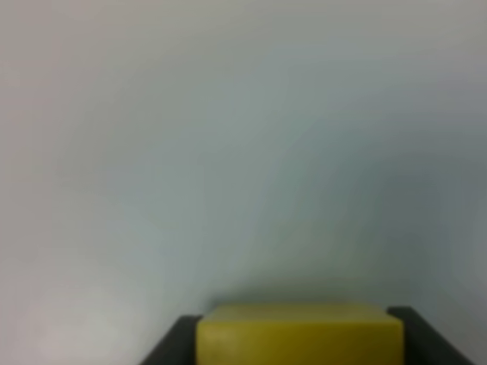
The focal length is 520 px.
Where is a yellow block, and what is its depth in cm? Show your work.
Position in the image: (276, 357)
Endpoints: (196, 358), (403, 358)
Span in the image = 403 − 196 = 207 px
Actual span ≈ 4.2 cm
Distance from the camera = focal length × actual span / span in the image = 520 × 4.2 / 207 = 10.6 cm
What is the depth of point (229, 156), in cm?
14.0
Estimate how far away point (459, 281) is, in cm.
14.3
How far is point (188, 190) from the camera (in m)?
0.138
